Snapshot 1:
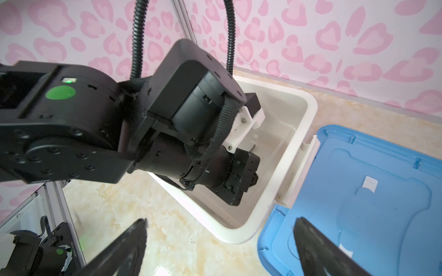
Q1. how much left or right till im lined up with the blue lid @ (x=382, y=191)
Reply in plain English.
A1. Maybe 0.308 m right.

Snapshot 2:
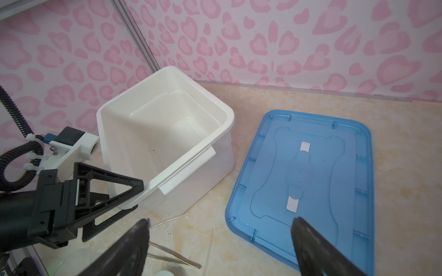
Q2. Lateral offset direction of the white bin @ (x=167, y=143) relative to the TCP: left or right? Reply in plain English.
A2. For the white bin @ (x=167, y=143), it's left.

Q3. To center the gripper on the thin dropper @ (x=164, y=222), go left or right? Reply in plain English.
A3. Left, that's it.

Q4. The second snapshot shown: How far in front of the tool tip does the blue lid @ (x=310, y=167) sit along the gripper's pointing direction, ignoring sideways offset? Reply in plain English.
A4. About 0.220 m, forward only.

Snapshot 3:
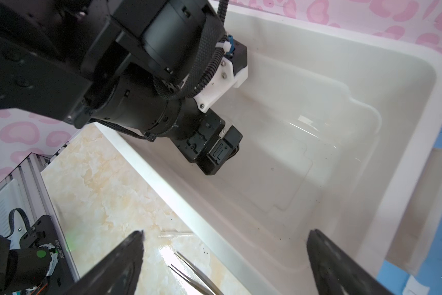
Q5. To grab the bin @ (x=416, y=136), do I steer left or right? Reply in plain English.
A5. Going by the photo, right.

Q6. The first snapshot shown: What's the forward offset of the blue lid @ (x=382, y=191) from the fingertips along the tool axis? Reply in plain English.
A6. The blue lid @ (x=382, y=191) is 0.152 m ahead.

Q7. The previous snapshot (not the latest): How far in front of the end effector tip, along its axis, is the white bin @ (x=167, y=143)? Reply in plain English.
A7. Around 0.373 m to go.

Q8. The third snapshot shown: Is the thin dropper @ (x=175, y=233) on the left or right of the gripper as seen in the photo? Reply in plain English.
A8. I'm going with left.

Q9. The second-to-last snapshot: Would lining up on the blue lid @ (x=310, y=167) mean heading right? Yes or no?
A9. yes

